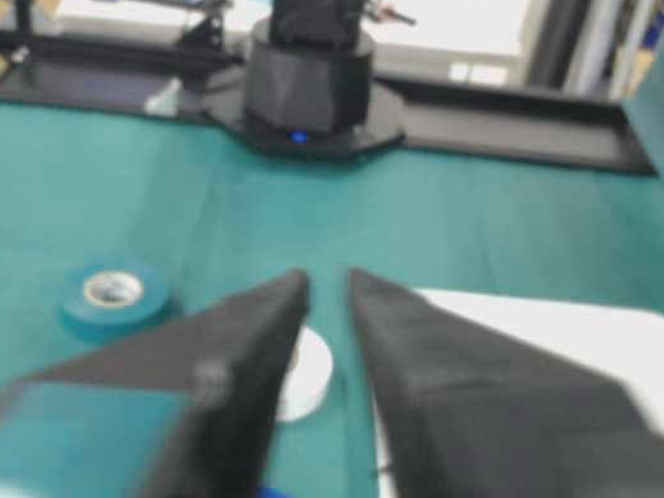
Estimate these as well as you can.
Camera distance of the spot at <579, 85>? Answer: Around 293.7 cm.
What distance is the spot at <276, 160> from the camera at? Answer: Around 78.7 cm.
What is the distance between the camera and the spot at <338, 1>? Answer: Around 79.0 cm.
